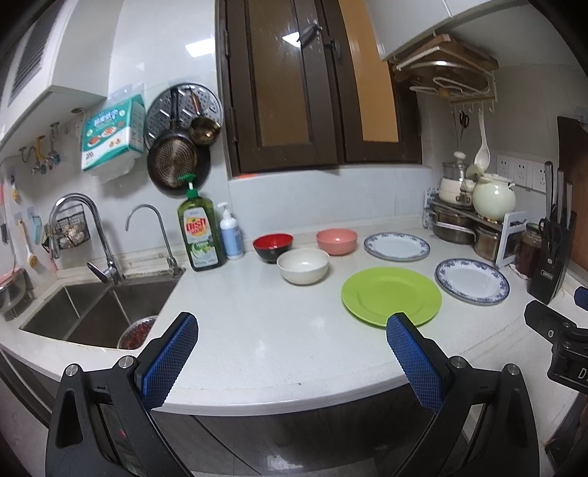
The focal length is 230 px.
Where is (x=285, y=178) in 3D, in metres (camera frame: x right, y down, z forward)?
(-0.027, -0.197, 0.727)

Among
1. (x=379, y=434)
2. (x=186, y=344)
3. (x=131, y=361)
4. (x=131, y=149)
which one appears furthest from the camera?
(x=131, y=149)

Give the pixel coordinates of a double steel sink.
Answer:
(90, 312)

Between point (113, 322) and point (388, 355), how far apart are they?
880 millimetres

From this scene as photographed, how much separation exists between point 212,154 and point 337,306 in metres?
0.59

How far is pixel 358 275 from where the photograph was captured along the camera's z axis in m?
0.52

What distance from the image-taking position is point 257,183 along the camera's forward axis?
0.72 metres

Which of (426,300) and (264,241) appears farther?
(264,241)

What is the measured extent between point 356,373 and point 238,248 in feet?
1.77

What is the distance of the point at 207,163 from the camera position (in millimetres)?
666

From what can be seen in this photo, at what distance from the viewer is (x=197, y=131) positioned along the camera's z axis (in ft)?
1.91

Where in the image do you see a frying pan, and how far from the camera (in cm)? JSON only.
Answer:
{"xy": [171, 164], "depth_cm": 61.8}

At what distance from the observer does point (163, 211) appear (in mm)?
705

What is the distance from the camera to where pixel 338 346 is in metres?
0.35

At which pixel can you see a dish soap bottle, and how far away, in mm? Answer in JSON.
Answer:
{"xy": [199, 234], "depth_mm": 629}

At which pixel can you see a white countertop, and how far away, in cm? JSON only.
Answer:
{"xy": [258, 330], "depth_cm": 40.6}

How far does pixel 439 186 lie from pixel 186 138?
3.083 ft

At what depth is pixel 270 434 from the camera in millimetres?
305

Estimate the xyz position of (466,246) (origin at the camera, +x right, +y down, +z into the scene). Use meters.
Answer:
(0.603, 0.019, 0.633)

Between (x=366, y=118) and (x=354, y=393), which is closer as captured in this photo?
(x=354, y=393)

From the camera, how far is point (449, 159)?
71.8cm
